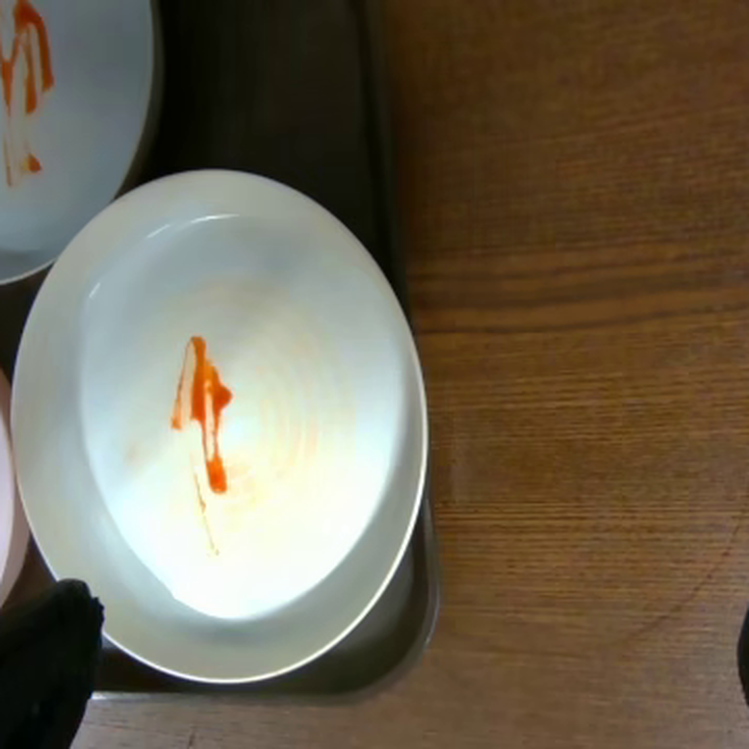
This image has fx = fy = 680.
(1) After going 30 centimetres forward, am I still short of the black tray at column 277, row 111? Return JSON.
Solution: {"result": false}
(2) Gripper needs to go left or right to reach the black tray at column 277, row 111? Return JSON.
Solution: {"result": "left"}
